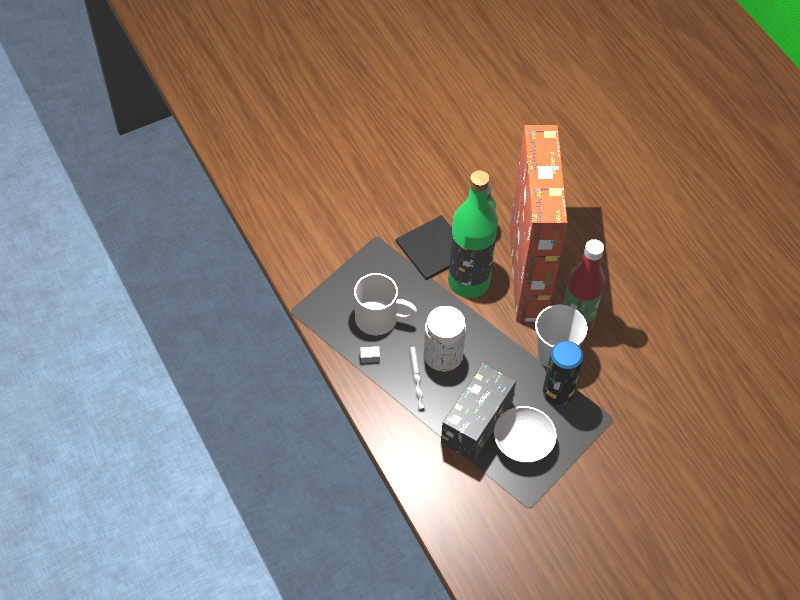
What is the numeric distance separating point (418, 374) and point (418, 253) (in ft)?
0.82

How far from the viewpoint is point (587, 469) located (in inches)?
87.13

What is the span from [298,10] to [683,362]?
109.0cm

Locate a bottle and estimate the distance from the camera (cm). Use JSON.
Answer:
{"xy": [473, 241], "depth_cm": 224.2}

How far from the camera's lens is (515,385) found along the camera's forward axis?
2223mm

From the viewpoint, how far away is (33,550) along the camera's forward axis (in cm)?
279.6

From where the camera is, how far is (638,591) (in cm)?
210.1

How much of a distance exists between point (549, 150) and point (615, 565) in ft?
2.22

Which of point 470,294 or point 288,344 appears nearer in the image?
point 470,294

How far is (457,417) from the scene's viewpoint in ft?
7.13

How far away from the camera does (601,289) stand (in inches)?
88.42

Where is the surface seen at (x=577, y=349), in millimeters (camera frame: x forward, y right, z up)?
(2179, 290, -81)

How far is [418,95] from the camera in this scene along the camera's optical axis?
2644 millimetres

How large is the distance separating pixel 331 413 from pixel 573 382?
0.89 metres

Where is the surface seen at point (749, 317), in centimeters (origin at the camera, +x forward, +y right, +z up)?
(237.7, 62.2, -3.1)

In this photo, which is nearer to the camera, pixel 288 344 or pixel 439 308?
pixel 439 308

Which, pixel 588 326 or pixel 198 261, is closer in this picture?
pixel 588 326

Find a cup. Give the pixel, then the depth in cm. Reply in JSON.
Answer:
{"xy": [558, 329], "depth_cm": 231.9}

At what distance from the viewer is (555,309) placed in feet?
7.47
